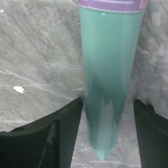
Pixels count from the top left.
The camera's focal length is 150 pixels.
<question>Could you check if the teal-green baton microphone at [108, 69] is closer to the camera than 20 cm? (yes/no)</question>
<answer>yes</answer>
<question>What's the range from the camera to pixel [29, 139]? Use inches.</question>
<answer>2.5</answer>
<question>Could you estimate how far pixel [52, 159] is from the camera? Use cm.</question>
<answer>8.6</answer>
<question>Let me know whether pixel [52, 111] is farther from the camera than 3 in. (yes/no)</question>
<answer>yes</answer>
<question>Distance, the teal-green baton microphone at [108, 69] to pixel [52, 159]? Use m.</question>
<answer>0.060</answer>
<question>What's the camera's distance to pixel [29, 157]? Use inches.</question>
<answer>2.6</answer>
